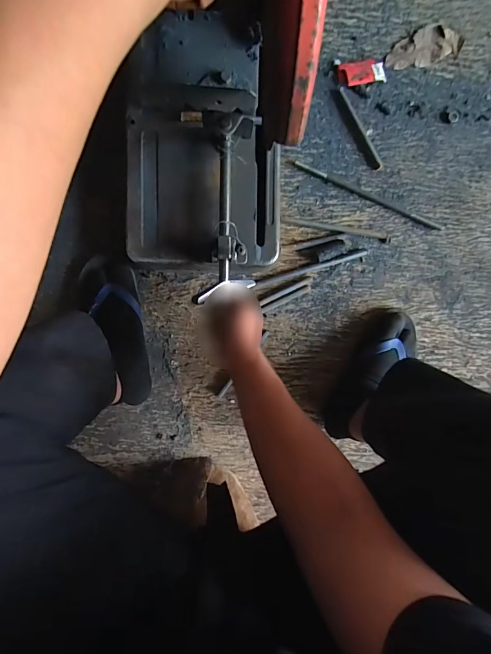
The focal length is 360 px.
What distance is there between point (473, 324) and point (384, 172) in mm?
336

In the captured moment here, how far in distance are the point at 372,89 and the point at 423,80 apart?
0.10 metres

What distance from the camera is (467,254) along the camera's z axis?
68.0cm

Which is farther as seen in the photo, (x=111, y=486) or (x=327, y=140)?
(x=327, y=140)

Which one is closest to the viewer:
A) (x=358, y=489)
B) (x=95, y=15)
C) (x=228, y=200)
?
(x=95, y=15)

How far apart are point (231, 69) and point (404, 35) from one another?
1.149 feet

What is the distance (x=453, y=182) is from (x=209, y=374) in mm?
586

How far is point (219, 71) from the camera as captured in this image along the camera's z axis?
57.2cm

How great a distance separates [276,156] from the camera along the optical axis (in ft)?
1.92

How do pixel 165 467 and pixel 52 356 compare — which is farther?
pixel 165 467

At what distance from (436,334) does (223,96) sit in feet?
1.85

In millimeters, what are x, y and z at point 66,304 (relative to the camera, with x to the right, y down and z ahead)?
(-320, -41, 642)

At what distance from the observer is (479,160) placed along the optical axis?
67.7 centimetres

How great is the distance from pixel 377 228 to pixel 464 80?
320mm

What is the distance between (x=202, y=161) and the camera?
1.917ft

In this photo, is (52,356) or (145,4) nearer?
(145,4)

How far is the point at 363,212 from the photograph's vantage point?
0.67 meters

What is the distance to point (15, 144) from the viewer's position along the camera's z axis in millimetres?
109

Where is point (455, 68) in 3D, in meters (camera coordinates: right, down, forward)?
(0.390, -0.481, 0.667)

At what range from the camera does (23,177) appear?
11.3cm

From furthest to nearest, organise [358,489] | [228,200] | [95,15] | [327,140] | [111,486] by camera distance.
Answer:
[327,140] → [228,200] → [111,486] → [358,489] → [95,15]

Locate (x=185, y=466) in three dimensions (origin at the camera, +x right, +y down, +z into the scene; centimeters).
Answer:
(-11.0, 25.7, 66.0)

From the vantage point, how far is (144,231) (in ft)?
1.93
